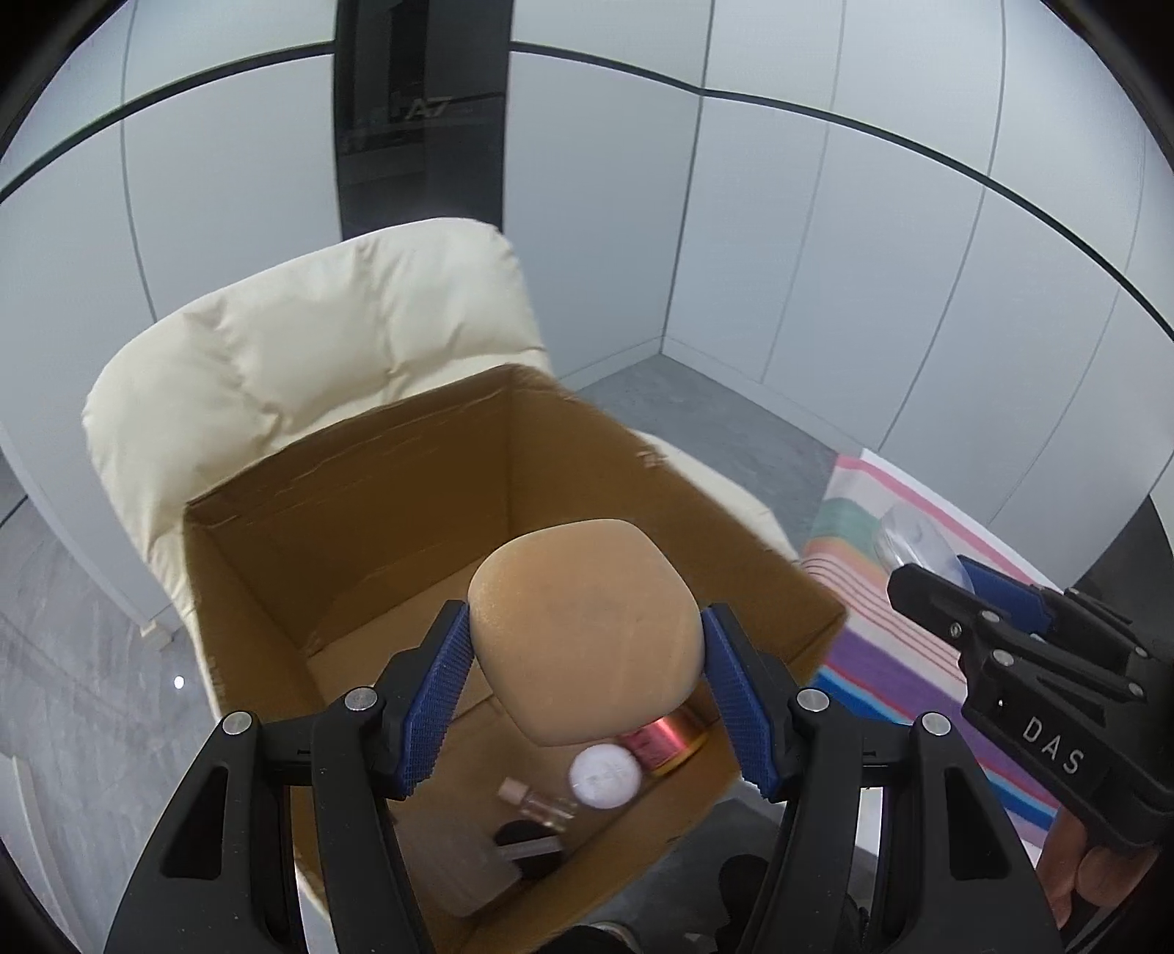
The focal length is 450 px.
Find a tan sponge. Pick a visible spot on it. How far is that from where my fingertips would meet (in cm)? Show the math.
Where the fingertips would meet: at (582, 612), depth: about 13.1 cm
Tan sponge: at (582, 631), depth: about 10.6 cm
Forward = object depth - fingertip depth = 10.6 - 13.1 = -2.5 cm
Right of the fingertips: about 0.0 cm
Down from the fingertips: about -0.2 cm
Straight-line distance = sqrt(forward^2 + right^2 + down^2) = sqrt((-2.5)^2 + 0.0^2 + (-0.2)^2) = 2.5 cm
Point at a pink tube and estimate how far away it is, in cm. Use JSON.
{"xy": [664, 741], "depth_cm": 31.2}
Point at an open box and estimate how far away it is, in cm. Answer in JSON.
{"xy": [352, 506], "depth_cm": 32.0}
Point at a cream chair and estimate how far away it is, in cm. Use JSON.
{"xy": [293, 344], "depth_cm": 35.9}
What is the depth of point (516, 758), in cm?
32.6
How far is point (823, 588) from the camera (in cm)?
21.8
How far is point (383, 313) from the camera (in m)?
0.42
